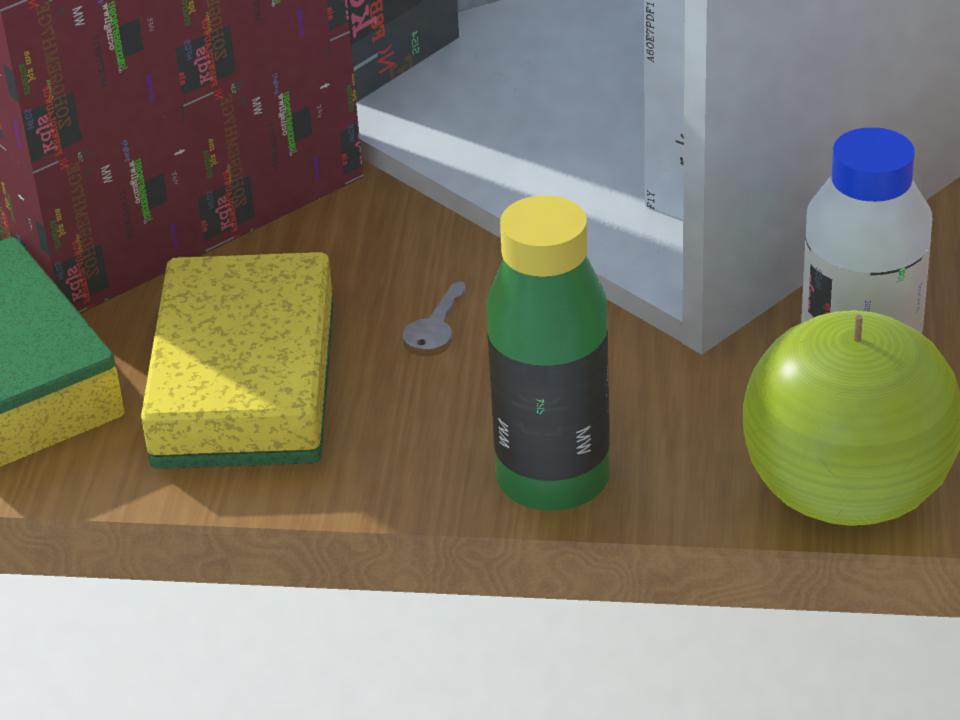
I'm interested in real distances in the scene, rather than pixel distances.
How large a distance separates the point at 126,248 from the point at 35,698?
101.7 centimetres

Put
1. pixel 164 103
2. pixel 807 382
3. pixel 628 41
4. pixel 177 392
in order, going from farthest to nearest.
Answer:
pixel 628 41, pixel 164 103, pixel 177 392, pixel 807 382

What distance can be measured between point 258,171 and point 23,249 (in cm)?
10.7

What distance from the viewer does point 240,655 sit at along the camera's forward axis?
195.7 cm

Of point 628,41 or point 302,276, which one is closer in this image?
point 302,276

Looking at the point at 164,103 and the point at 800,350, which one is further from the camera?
the point at 164,103

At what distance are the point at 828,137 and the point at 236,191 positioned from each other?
0.25m

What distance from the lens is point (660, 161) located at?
0.99 metres

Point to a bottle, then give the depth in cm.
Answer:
(548, 359), 83.9 cm

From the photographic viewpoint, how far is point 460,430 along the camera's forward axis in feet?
3.03

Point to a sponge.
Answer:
(240, 361)

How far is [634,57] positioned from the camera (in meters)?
1.10

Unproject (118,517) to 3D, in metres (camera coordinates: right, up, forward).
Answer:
(-0.135, -0.059, 0.894)

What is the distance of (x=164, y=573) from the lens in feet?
2.96

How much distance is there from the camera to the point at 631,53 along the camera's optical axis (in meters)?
1.11

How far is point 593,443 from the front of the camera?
872mm

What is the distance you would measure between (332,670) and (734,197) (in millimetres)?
1090

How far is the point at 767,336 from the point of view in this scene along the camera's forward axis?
0.96m

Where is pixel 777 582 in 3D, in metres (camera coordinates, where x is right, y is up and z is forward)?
(0.108, -0.081, 0.871)
